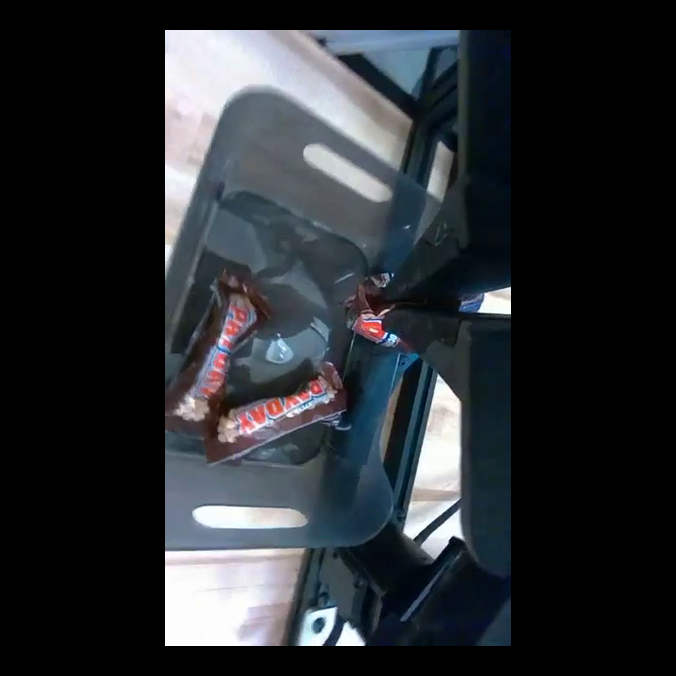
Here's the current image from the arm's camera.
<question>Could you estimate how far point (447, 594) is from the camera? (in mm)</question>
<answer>about 141 mm</answer>
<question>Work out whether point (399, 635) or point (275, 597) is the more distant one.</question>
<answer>point (275, 597)</answer>
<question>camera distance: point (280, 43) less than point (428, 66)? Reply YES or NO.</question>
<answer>YES</answer>
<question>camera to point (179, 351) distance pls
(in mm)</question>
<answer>about 190 mm</answer>
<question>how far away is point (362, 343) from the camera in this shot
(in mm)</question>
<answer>about 236 mm</answer>
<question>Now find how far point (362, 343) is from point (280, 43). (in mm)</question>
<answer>about 224 mm</answer>
